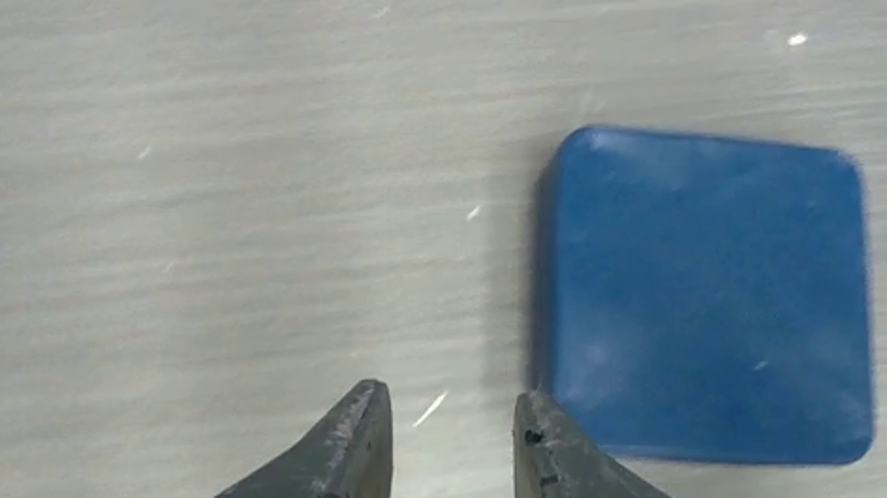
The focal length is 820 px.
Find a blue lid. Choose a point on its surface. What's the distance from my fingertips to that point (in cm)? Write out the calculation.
Where the fingertips would meet: at (448, 403), depth ≈ 14.9 cm
Blue lid: at (703, 365), depth ≈ 44.3 cm
Forward = object depth - fingertip depth = 44.3 - 14.9 = 29.4 cm
Right of the fingertips ≈ 13.4 cm
Down from the fingertips ≈ 1.5 cm
Straight-line distance = √(forward² + right² + down²) = √(29.4² + 13.4² + 1.5²) = 32.3 cm
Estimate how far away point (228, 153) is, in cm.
49.9
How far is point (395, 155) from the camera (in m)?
0.511
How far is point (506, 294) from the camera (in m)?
0.504
